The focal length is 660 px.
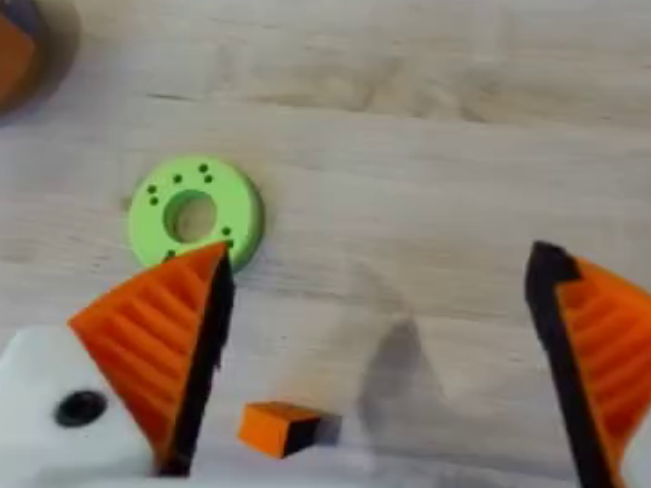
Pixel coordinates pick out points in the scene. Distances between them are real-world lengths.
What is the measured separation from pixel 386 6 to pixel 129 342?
37.8 centimetres

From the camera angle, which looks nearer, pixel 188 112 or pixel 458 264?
pixel 458 264

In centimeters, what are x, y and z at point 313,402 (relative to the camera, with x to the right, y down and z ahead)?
(-0.7, 10.2, 42.8)

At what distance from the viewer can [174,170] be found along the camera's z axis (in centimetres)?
45.9

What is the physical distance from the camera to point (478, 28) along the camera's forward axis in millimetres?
465

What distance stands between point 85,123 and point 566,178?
34.8cm

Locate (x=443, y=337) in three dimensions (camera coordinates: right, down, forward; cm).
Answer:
(7.6, 6.0, 42.2)

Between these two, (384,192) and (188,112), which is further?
(188,112)

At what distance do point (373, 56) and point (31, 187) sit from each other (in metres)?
0.266

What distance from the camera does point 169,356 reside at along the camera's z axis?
172mm

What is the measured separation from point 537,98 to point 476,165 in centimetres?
6.4

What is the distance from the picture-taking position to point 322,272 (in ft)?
1.461

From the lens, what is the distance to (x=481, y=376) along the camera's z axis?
41.2cm

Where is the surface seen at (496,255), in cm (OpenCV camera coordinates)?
(11.2, 0.8, 42.7)

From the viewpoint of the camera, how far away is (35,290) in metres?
0.479

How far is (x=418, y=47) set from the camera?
1.540ft

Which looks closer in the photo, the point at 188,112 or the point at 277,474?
the point at 277,474

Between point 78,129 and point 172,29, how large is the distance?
4.03 inches

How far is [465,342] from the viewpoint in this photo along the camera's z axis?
0.419 meters

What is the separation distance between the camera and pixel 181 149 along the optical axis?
1.587 ft

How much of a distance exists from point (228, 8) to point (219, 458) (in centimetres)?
32.4
